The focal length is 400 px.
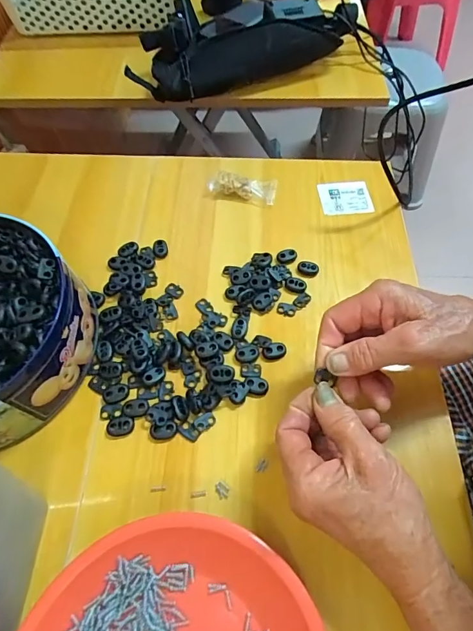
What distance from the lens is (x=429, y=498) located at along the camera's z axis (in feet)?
1.068

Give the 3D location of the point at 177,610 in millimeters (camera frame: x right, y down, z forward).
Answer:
(-38, 196, 290)

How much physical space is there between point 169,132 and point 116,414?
1.083 m

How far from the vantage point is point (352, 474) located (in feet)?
0.827

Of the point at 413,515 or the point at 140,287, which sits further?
the point at 140,287

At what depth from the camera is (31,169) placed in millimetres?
494

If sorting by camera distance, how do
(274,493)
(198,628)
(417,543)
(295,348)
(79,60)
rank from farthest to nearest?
(79,60) → (295,348) → (274,493) → (198,628) → (417,543)

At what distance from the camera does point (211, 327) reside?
0.386 metres

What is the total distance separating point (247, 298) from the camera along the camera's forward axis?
0.396 meters

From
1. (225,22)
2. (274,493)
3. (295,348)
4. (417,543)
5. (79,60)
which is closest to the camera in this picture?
(417,543)

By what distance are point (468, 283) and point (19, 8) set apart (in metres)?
1.039

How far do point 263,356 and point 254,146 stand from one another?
44.24 inches

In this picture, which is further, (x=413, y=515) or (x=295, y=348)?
(x=295, y=348)

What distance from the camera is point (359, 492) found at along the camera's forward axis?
9.55 inches

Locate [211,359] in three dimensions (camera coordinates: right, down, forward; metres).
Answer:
(-0.021, 0.038, 0.366)

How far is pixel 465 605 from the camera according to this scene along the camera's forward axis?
0.766 ft

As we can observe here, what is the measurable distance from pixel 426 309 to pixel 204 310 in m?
0.204

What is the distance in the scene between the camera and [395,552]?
0.754ft

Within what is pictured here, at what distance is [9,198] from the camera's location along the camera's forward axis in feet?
1.593

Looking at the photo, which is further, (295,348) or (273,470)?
(295,348)

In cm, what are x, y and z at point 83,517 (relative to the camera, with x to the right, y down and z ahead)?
(-11.1, 14.7, 31.8)

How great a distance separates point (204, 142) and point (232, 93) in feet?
0.884

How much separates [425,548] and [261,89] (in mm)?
565
